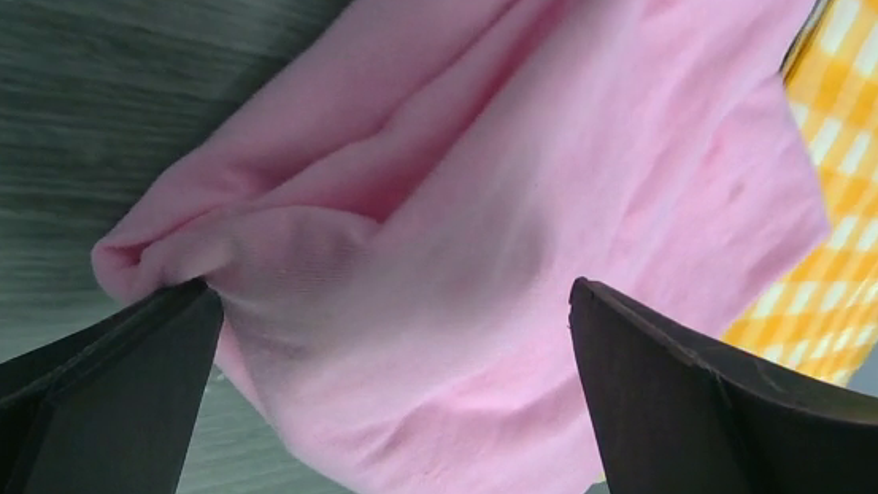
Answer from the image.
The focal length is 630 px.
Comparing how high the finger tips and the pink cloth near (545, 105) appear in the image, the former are lower.
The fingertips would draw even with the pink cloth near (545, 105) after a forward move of 3.5 cm.
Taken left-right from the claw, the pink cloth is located 3.8 cm to the right.
